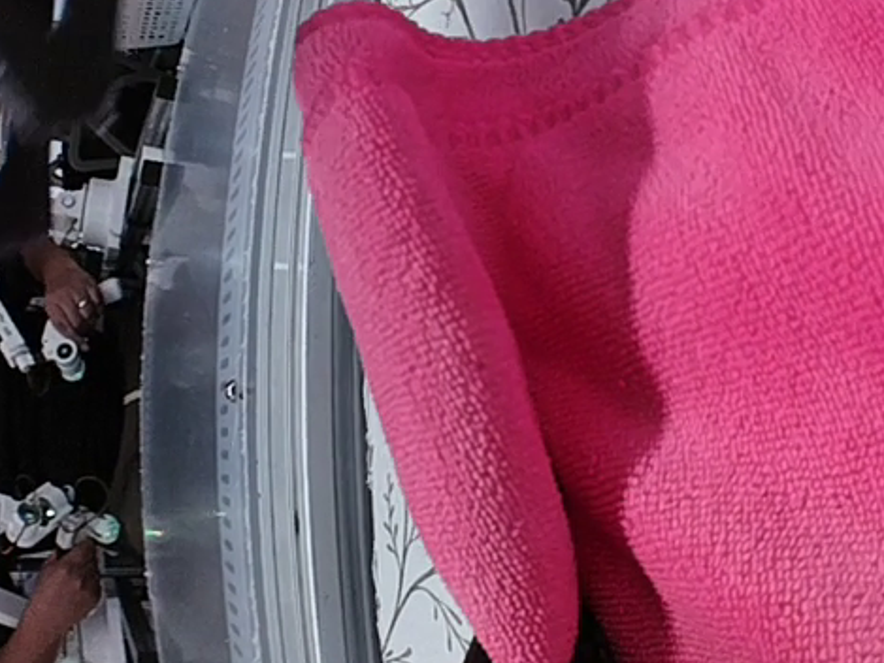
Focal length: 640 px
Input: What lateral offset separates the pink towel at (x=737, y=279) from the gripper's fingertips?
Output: From here, 2.2cm to the right.
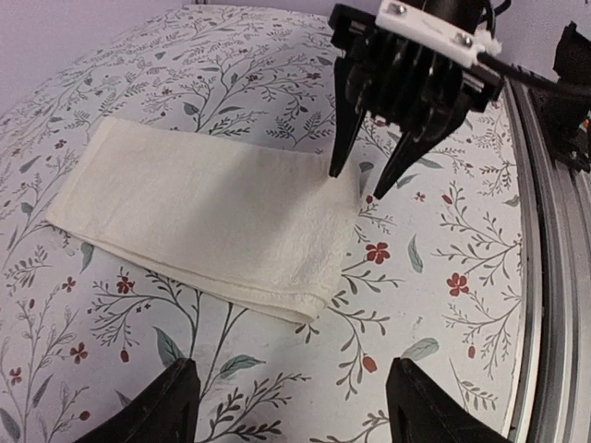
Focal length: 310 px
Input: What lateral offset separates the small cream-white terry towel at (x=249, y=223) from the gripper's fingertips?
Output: From here, 3.2cm to the left.
